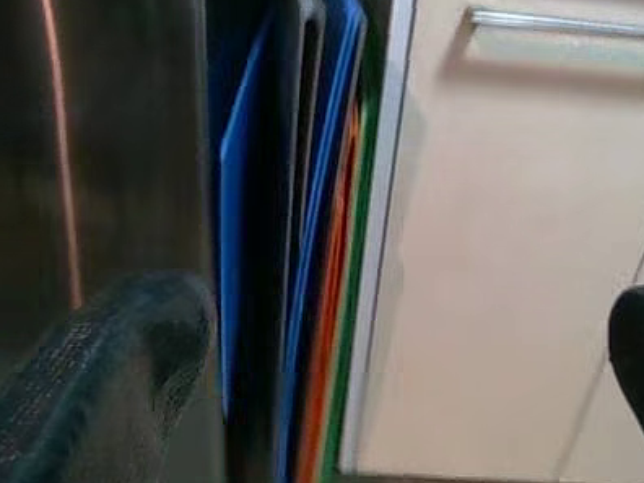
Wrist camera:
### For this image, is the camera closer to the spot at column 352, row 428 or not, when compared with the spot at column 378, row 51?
No

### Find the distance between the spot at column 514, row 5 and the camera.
56.3 cm

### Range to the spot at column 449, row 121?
62.2 cm

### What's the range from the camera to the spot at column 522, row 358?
77.8 cm

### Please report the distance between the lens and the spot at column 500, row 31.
57.4 cm

